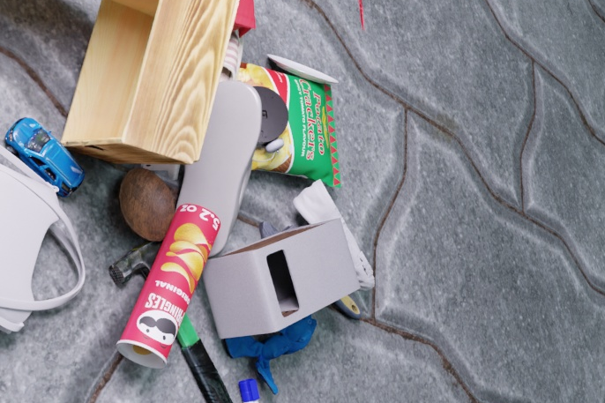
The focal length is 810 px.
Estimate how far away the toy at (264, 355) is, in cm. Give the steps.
Opposite edges: (312, 317), (260, 377)
Real size parallel to the image plane: about 12.4 cm
Size in pixels = sqrt((312 - 260)^2 + (377 - 317)^2) = 79 px
Distance = focal length * real size / size in pixels = 810 * 12.4 / 79 = 127.1 cm
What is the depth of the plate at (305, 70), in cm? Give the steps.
Opposite edges: (267, 58), (337, 83)
Real size parallel to the image plane: about 13.1 cm
Size in pixels = sqrt((337 - 267)^2 + (83 - 58)^2) = 74 px
Distance = focal length * real size / size in pixels = 810 * 13.1 / 74 = 143.4 cm
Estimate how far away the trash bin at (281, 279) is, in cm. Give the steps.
Opposite edges: (209, 306), (351, 254)
Real size parallel to the image plane: about 22.9 cm
Size in pixels = sqrt((351 - 209)^2 + (306 - 254)^2) = 151 px
Distance = focal length * real size / size in pixels = 810 * 22.9 / 151 = 122.8 cm
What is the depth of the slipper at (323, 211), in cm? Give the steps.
Opposite edges: (305, 188), (363, 288)
Real size parallel to the image plane: about 20.2 cm
Size in pixels = sqrt((363 - 305)^2 + (288 - 188)^2) = 116 px
Distance = focal length * real size / size in pixels = 810 * 20.2 / 116 = 141.1 cm
